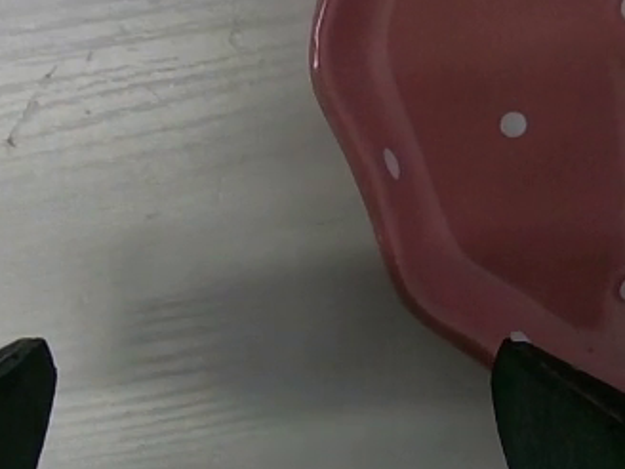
**Question:** How far must the jaws travel forward to reach the level of the flat plate at (618,65) (centimetres)? Roughly is fine.
**Answer:** Roughly 5 centimeters.

**Question:** Which direction and how far sideways to align the fingertips with the flat plate at (618,65) (centimetres)? Roughly is fine.
**Answer:** Right 7 centimeters.

